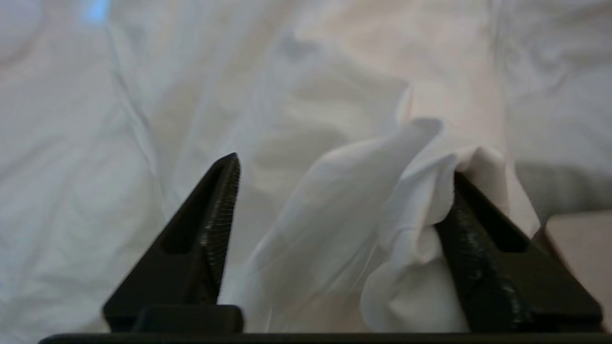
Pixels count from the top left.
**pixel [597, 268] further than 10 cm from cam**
Yes.

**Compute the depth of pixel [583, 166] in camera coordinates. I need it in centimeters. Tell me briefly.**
Roughly 36.2 cm from the viewpoint.

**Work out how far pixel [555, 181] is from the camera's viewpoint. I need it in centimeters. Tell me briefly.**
Maybe 36.9 cm.

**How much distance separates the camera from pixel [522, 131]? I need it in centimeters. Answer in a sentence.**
It's about 38.2 cm away.

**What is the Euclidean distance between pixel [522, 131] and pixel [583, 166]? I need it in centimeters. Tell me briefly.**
Estimated: 7.6 cm.

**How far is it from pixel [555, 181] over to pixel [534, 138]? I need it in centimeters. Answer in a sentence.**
They're about 5.7 cm apart.

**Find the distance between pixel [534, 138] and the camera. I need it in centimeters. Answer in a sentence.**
It's roughly 37.6 cm from the lens.

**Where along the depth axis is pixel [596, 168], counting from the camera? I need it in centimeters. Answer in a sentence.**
I'd say 36.1 cm.

